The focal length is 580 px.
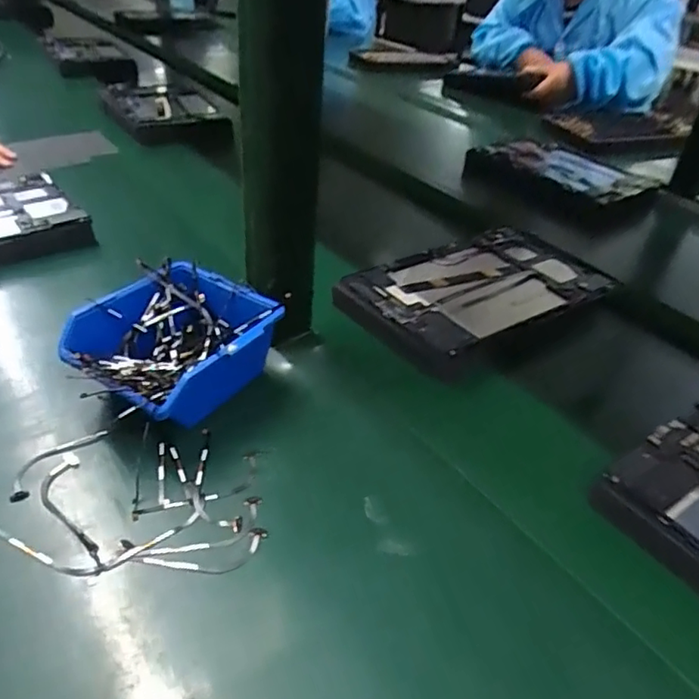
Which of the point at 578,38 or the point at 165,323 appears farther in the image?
the point at 578,38

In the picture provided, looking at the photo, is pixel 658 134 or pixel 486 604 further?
pixel 658 134

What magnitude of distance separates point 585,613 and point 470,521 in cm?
8.2

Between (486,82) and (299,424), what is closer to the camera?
(299,424)

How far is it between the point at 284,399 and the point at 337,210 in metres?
0.497

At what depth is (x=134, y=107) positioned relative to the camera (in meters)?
0.985

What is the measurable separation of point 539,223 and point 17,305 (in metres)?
0.729

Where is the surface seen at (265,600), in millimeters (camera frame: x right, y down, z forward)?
(-47, 140, 325)

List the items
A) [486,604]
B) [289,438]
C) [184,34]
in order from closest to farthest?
[486,604]
[289,438]
[184,34]

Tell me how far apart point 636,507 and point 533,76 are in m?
1.048

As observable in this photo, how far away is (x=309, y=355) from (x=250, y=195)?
0.449ft

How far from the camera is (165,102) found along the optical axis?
1116 mm

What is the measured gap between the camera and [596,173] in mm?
875

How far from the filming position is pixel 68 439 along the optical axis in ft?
1.305

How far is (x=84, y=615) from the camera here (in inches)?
11.81

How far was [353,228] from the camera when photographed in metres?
0.905

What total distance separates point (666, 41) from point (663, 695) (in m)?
1.256

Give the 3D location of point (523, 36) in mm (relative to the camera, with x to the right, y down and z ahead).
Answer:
(393, -708, 1316)

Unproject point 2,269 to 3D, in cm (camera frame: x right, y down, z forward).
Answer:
(-34.4, -7.9, 57.6)

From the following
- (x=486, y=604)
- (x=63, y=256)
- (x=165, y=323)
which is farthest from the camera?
(x=63, y=256)

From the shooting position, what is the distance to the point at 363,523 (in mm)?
361

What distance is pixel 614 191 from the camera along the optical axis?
79.0 cm

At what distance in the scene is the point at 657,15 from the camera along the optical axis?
1.160 meters
